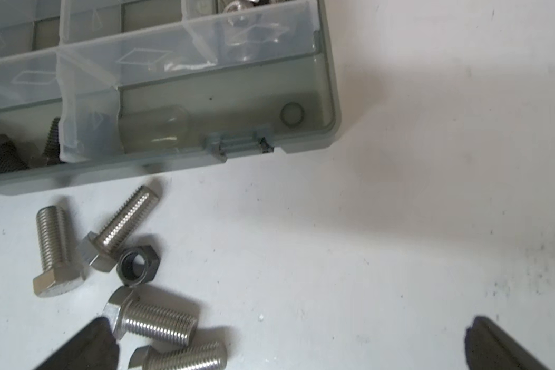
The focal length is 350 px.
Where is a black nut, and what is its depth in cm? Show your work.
Pixel: (139, 259)
Endpoints: (116, 270), (160, 260)
Size in the image = √((160 − 116)² + (270 − 260)²) = 45 px
True size ≈ 2.7 cm
Distance from the camera = focal length × true size / size in the image = 350 × 2.7 / 45 = 21.0 cm
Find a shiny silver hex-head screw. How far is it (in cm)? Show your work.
Pixel: (164, 324)
Endpoints: (106, 304), (189, 343)
Size in the image = √((189 − 106)² + (343 − 304)²) = 92 px
True size ≈ 5.1 cm
Distance from the camera = focal length × true size / size in the image = 350 × 5.1 / 92 = 19.4 cm
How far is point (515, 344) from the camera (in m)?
0.08
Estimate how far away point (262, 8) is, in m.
0.19
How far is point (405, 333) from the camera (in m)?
0.19
